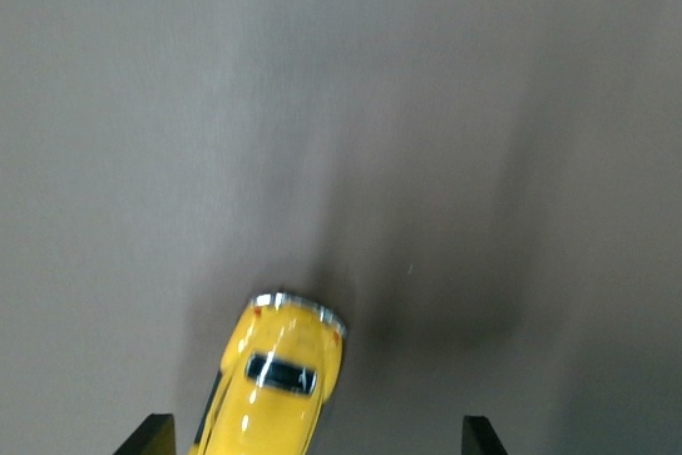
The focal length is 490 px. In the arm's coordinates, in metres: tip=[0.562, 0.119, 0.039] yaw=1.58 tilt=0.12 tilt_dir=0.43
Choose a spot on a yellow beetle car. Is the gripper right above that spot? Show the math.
Yellow beetle car: at (281, 360)
Where the gripper would land: (321, 401)
Error right in the picture: about -0.015 m
Error up in the picture: about 0.017 m
Picture right, in the arm's axes = (cos(yaw), sin(yaw)) = (cos(1.58), sin(1.58)) = (-0.009, 1.000)
Picture up, in the arm's axes = (-sin(yaw), cos(yaw)) = (-1.000, -0.009)
Move = error right * picture right + error up * picture up = -0.015 * (-0.009, 1.000) + 0.017 * (-1.000, -0.009) = (-0.017, -0.015) m
Target = tip + move = (0.562, 0.119) + (-0.017, -0.015) = (0.545, 0.104) m
Distance to move = sqrt((-0.017)^2 + (-0.015)^2) = 0.023 m
Lined up (within 0.02 m)? 0.023 >= 0.02, so no
